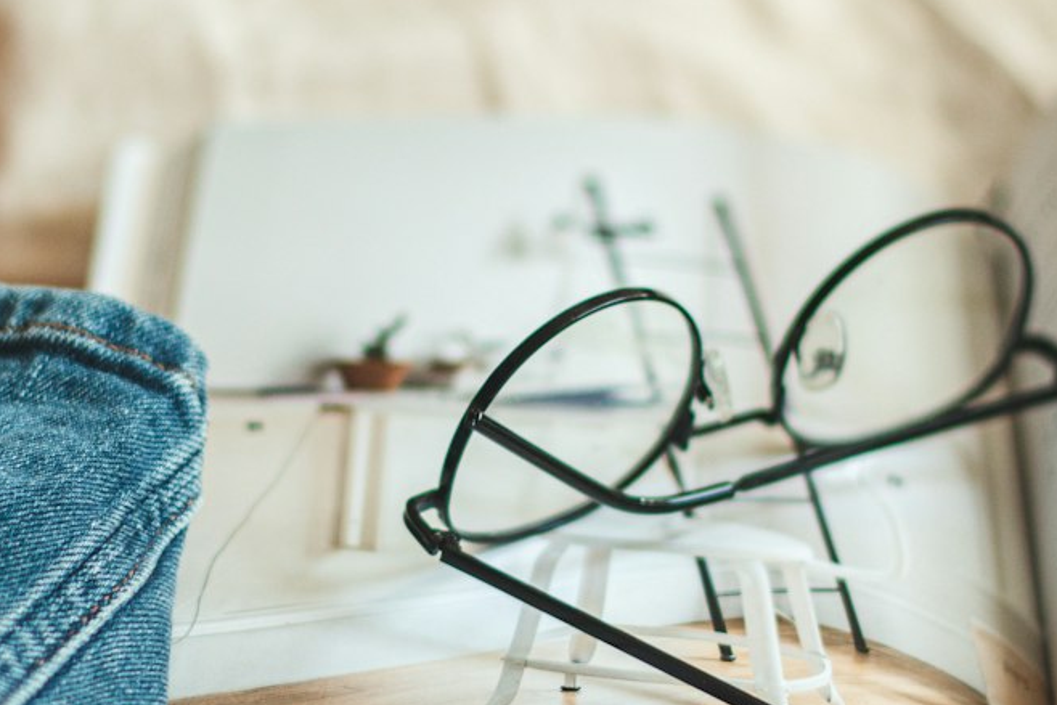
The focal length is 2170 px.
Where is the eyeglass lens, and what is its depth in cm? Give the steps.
Location: (881, 341)
Endpoints: (786, 423), (1017, 246)
Apparent size = √((1017 - 786)² + (423 - 246)²) = 291 px
Physical size ≈ 5.5 cm
Depth = focal length × physical size / apparent size = 2170 × 5.5 / 291 = 41.0 cm
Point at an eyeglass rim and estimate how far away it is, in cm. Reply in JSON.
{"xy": [765, 413], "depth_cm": 39.0}
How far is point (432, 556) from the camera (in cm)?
36.4
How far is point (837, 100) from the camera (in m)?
0.485
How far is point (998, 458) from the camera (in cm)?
39.5
